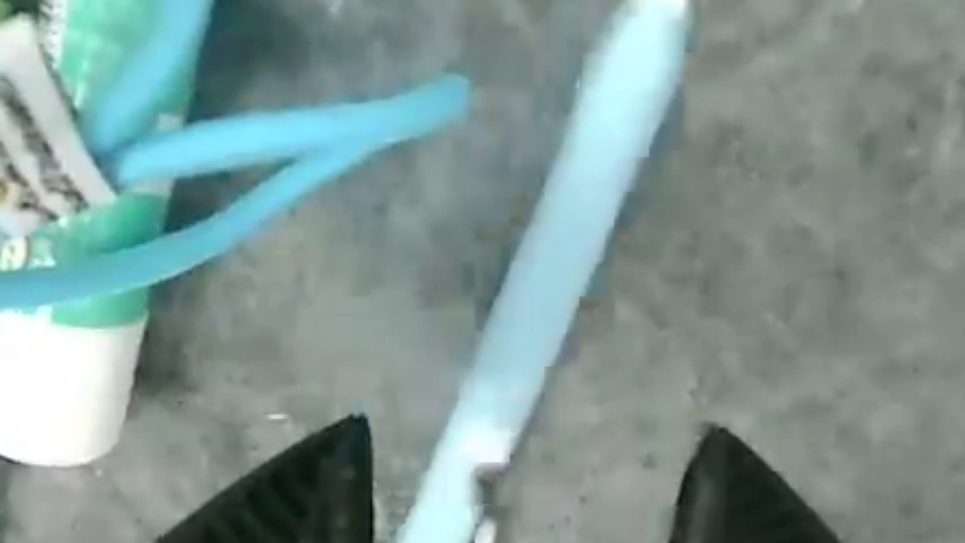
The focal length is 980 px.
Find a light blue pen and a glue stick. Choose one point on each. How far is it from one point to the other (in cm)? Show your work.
Light blue pen: pixel (630, 79), depth: about 13.3 cm
Glue stick: pixel (59, 363), depth: about 13.7 cm
Difference across the image: about 8.8 cm
Depth difference = 13.7 - 13.3 = 0.4 cm
Total distance = sqrt(difference across the image^2 + depth difference^2) = sqrt(8.8^2 + 0.4^2) = 8.8 cm
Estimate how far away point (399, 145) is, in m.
0.142
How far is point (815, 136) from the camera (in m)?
0.141
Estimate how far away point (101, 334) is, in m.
0.138
